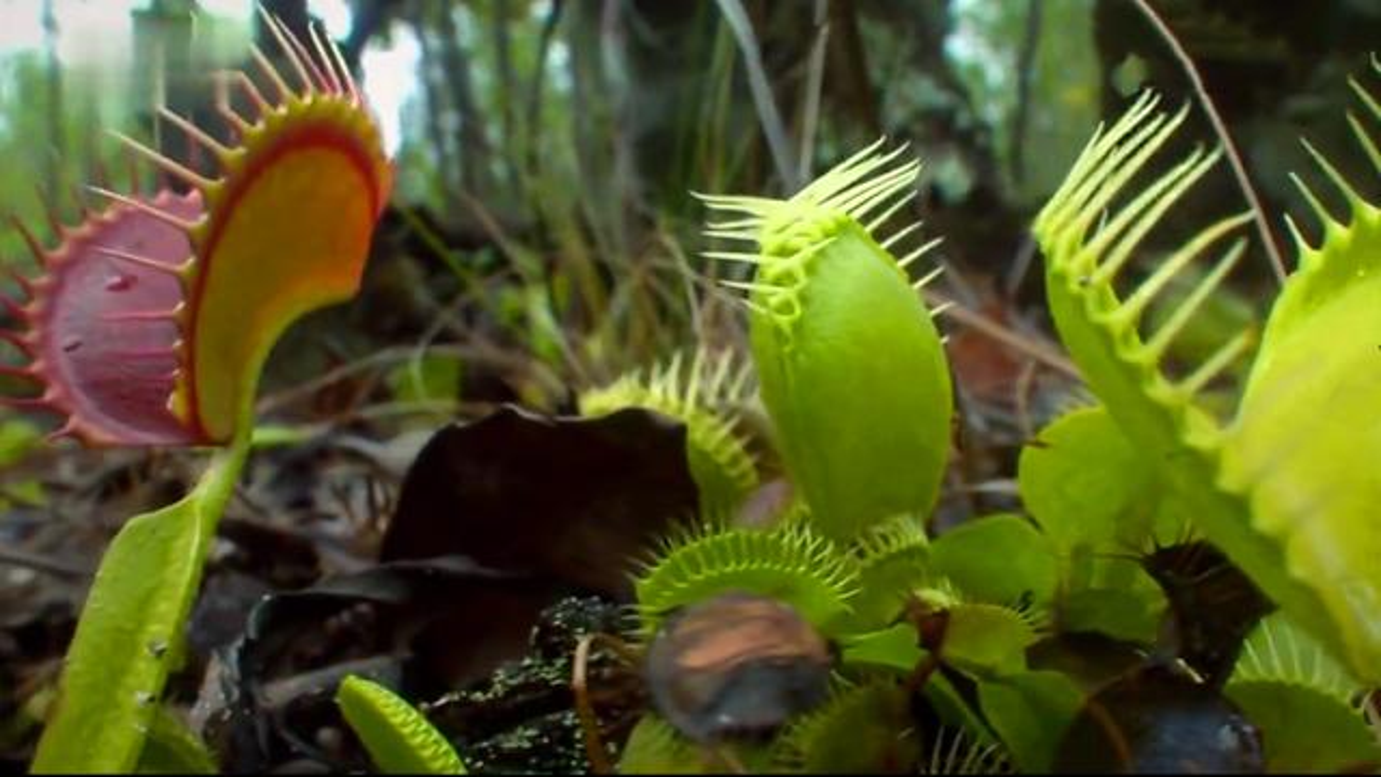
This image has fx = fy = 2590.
the twig located at <1002, 335> depth estimate (cm) ... 35
distance from camera to the green venus flytrap trap located at <846, 344> (cm) ... 19
